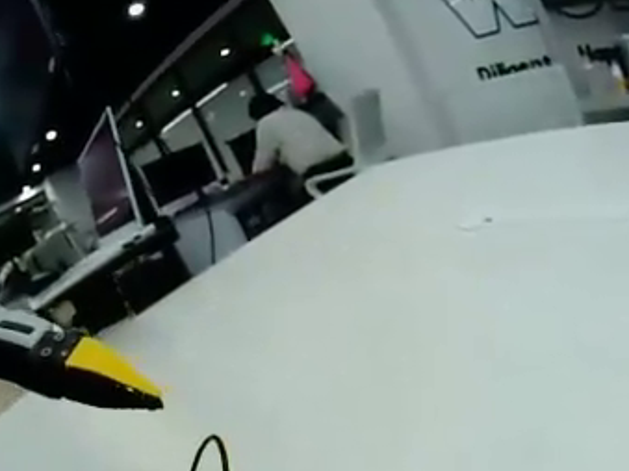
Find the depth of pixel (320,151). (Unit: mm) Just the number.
2073

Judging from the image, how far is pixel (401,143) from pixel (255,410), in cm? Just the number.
211.7

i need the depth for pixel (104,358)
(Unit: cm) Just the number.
15.2

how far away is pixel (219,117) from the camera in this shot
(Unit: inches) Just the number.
151.8

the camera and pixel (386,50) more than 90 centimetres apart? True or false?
true

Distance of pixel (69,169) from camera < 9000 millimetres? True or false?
true

